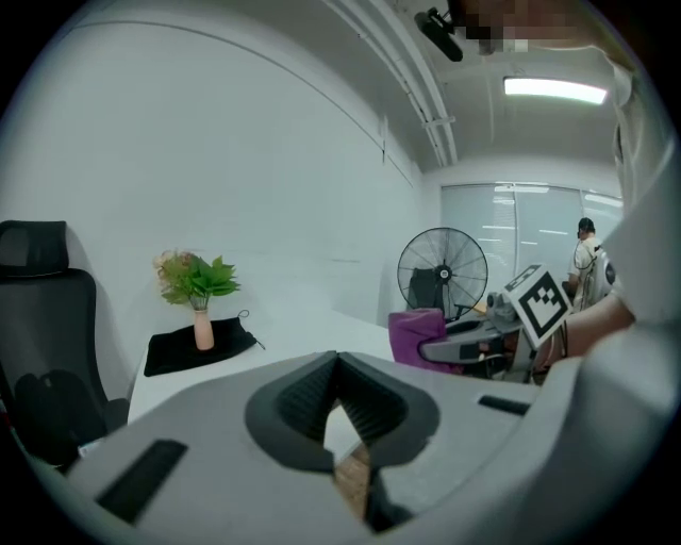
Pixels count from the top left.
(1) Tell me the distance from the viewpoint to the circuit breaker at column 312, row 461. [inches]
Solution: I can't spot any circuit breaker.
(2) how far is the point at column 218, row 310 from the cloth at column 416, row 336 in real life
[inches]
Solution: About 26.3 in, straight-line.
